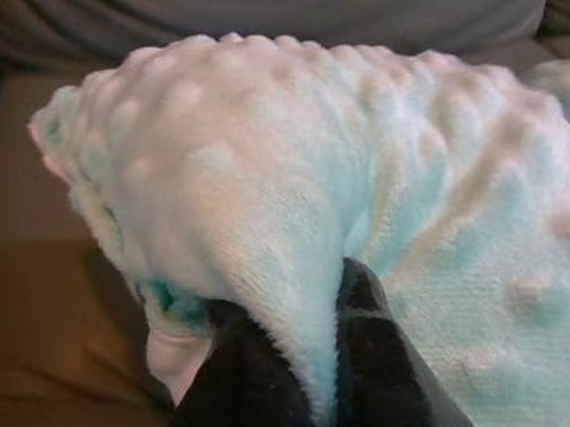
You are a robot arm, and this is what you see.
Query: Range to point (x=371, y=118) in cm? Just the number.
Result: 12.6
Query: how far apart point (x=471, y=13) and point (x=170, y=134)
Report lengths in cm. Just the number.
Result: 48.3
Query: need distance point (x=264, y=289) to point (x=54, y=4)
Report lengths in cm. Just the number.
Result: 40.5
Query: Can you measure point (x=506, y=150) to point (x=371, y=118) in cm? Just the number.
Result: 3.2
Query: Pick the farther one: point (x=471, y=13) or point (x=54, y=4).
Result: point (x=471, y=13)
